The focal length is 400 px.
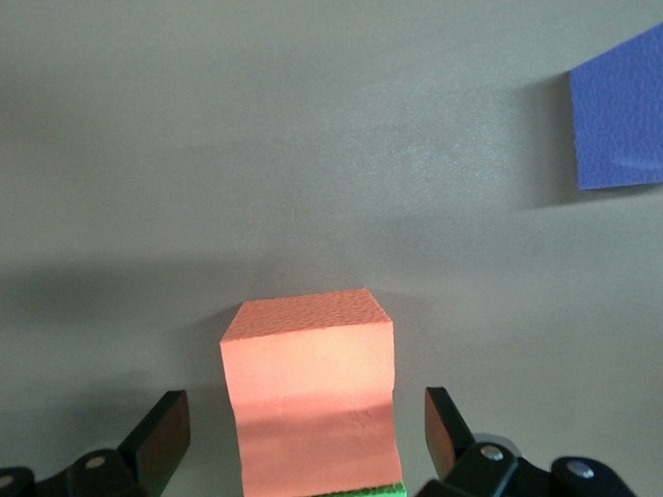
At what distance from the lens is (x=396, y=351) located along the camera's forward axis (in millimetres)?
205

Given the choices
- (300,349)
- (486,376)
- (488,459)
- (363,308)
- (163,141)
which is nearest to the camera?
(488,459)

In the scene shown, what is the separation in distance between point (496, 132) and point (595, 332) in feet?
0.393

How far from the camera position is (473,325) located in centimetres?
20.7

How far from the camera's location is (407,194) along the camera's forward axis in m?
0.199

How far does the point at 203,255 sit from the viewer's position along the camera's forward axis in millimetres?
194

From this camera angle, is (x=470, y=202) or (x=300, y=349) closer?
(x=300, y=349)

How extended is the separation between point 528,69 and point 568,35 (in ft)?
0.085

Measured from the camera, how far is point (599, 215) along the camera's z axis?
20.7cm

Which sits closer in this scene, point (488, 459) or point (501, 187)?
point (488, 459)

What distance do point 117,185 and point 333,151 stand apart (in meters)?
0.103

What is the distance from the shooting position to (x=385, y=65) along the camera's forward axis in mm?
192

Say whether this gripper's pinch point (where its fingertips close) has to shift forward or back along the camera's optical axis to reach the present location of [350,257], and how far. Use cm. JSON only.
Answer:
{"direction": "forward", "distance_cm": 3.5}

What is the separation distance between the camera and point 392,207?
0.199 meters

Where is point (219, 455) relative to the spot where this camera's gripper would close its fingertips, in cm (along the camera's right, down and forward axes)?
(-4.8, 4.5, 3.9)

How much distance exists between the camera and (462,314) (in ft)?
0.676

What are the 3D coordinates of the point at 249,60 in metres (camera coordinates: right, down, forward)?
(-0.040, -0.089, 0.187)

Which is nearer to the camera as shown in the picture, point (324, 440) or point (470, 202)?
point (324, 440)

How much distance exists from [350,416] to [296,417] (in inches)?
0.75

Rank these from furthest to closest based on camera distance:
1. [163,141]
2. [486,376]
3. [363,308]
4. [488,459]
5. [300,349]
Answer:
[486,376] > [163,141] > [363,308] > [300,349] > [488,459]

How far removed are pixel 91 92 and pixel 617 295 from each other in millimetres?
282

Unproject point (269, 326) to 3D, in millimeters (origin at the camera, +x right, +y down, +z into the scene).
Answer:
(-24, 28, 149)

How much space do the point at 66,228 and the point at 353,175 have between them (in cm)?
13.9

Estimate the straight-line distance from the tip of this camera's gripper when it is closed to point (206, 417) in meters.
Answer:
0.070

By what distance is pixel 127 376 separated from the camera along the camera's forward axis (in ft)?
0.643

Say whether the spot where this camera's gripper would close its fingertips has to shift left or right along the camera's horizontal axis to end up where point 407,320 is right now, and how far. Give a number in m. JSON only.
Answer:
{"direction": "right", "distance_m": 0.048}

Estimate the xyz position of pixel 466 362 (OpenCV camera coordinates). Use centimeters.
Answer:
(6.9, 5.9, 20.8)
